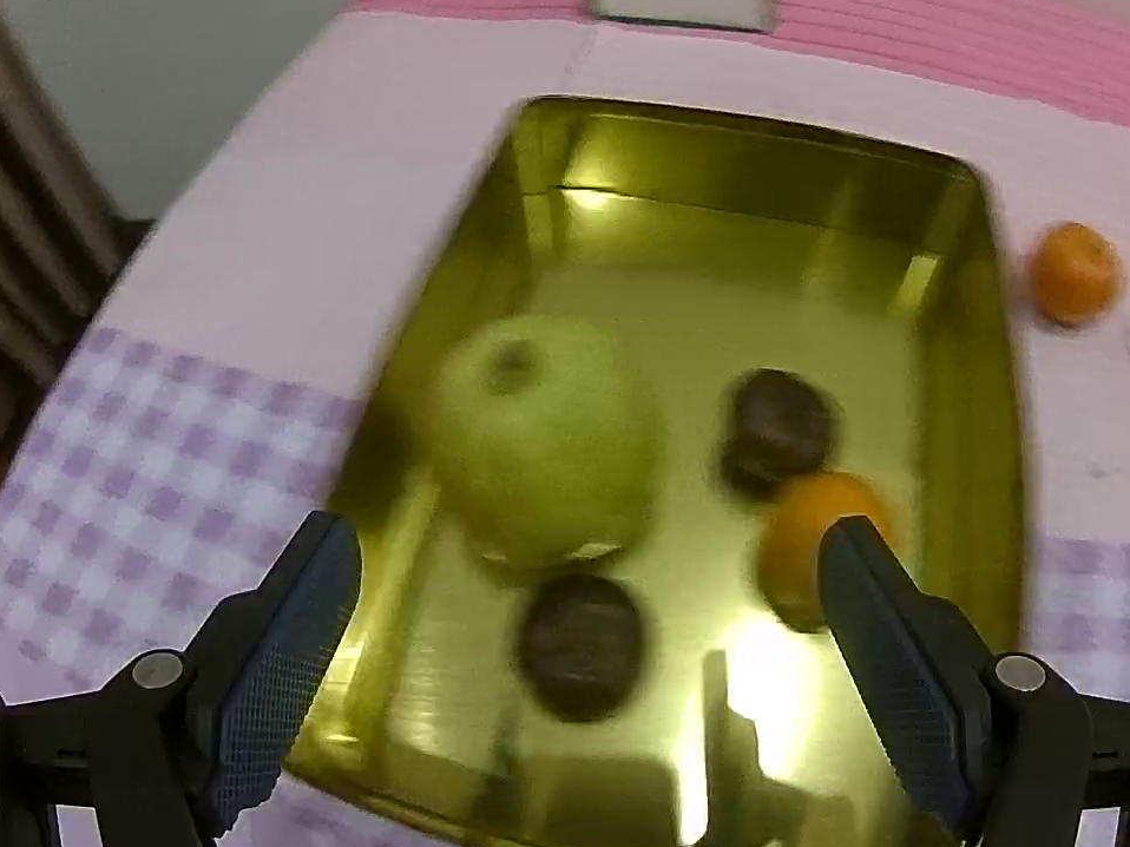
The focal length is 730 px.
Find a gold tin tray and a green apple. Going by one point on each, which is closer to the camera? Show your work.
Gold tin tray: pixel (994, 356), depth ≈ 19.8 cm
Green apple: pixel (550, 438), depth ≈ 16.7 cm
Compare the depths: 16.7 < 19.8
Closer: green apple
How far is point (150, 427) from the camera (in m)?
0.240
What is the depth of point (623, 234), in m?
0.280
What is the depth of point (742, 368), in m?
0.242
